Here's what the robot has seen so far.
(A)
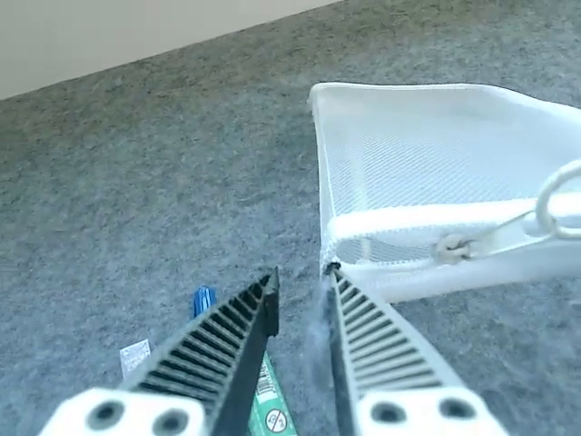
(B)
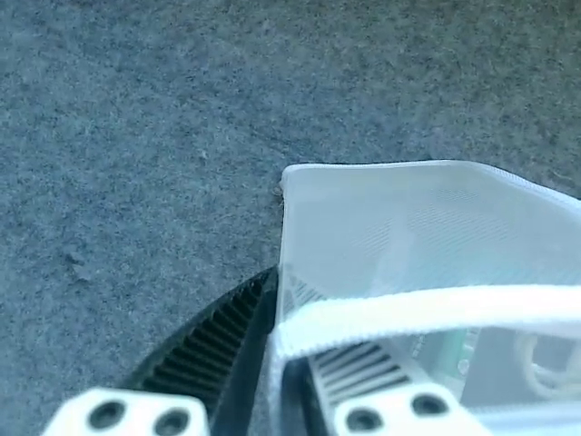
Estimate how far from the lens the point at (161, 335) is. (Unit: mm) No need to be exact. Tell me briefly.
Roughly 260 mm from the viewpoint.
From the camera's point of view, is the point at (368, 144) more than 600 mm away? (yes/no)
no
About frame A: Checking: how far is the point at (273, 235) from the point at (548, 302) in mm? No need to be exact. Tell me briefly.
About 157 mm.
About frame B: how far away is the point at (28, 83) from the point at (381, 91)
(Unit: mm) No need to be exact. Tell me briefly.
Straight line: 252 mm.
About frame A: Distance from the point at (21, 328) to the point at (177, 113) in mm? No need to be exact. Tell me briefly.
Close to 202 mm.
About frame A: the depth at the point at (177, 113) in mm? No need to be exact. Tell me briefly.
Somewhere near 357 mm.
